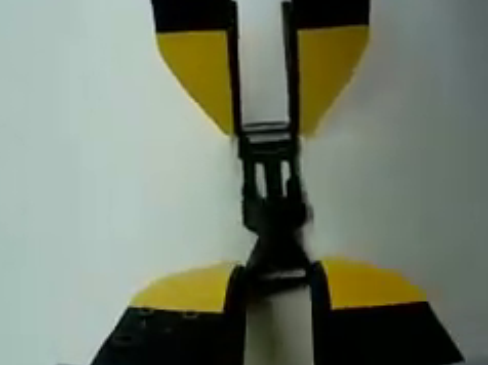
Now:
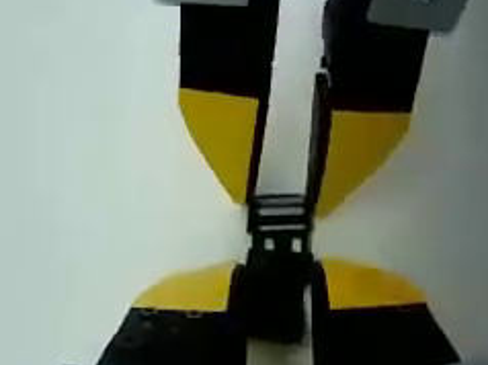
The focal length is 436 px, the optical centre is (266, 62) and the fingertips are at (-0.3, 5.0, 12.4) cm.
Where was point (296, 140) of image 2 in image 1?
[270, 71]
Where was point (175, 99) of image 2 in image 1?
[153, 44]
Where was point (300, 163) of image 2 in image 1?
[279, 89]
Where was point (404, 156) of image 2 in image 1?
[372, 74]
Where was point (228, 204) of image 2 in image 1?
[217, 138]
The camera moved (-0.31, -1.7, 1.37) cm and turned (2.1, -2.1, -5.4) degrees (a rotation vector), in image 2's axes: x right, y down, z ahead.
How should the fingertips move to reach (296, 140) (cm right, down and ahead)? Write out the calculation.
Match in image 1: (270, 71)
Lens distortion: small
With the camera's turn undone = (270, 71) rotated by (-2.1, 2.1, 5.4) degrees = (284, 88)
Shift in y = 88 − 140 = -52 px
Pixels from centre = 88 − 62 = 26 px
Depth = (focal length × move down − pixels from centre × move ahead) ÷ shift = (436 × (-1.7) − 26 × 1.37) ÷ (-52) = (-741.2 − 35.62) ÷ (-52) = -776.82 ÷ (-52) = 14.9 cm
Right of the camera = (x − centre x) × depth ÷ focal length = (296 − 266) × 14.9 ÷ 436 = 1.0 cm
Down from the camera = (y − centre y) × depth ÷ focal length = (140 − 62) × 14.9 ÷ 436 = 2.7 cm
From the fingertips = (right, down, depth) − fingertips = (1.0, 2.7, 14.9) − (-0.3, 5.0, 12.4) = (1.3, -2.3, 2.5) cm
Between the fingers? no
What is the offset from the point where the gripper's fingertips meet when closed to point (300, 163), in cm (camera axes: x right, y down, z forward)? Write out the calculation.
Match in image 1: (279, 89)
Lens distortion: small
With the camera's turn undone = (279, 89) rotated by (-2.1, 2.1, 5.4) degrees = (292, 107)
Shift in y = 107 − 163 = -56 px
Pixels from centre = 107 − 62 = 45 px
Depth = (focal length × move down − pixels from centre × move ahead) ÷ shift = (436 × (-1.7) − 45 × 1.37) ÷ (-56) = (-741.2 − 61.65) ÷ (-56) = -802.85 ÷ (-56) = 14.3 cm
Right of the camera = (x − centre x) × depth ÷ focal length = (300 − 266) × 14.3 ÷ 436 = 1.1 cm
Down from the camera = (y − centre y) × depth ÷ focal length = (163 − 62) × 14.3 ÷ 436 = 3.3 cm
From the fingertips = (right, down, depth) − fingertips = (1.1, 3.3, 14.3) − (-0.3, 5.0, 12.4) = (1.4, -1.7, 1.9) cm
Between the fingers? no
